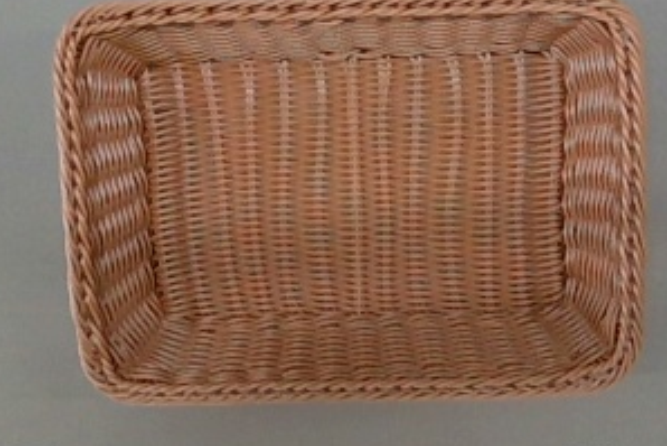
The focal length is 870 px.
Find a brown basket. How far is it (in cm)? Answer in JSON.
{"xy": [332, 193], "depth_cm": 57.1}
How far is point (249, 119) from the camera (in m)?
0.564
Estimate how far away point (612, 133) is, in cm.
52.0
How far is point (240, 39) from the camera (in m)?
0.528
